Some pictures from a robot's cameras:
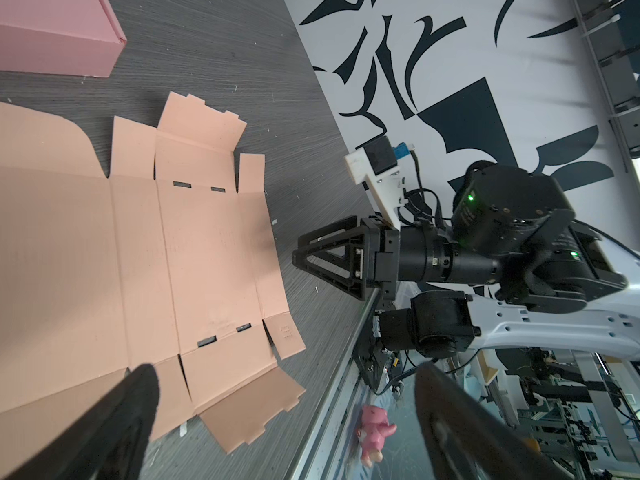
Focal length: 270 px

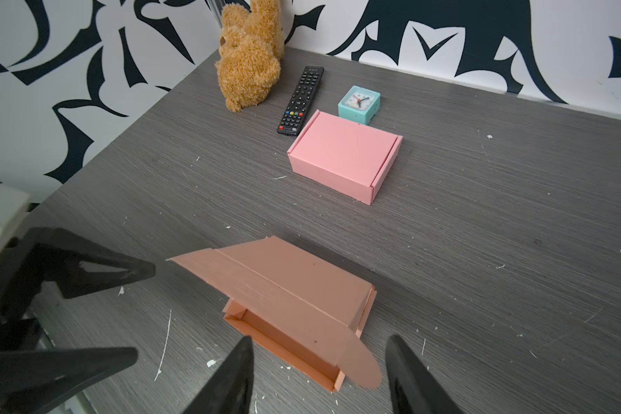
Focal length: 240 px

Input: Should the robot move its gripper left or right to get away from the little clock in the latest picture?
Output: left
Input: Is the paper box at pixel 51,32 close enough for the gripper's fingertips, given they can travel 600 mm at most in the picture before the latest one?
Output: yep
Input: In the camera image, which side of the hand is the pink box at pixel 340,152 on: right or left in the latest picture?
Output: right
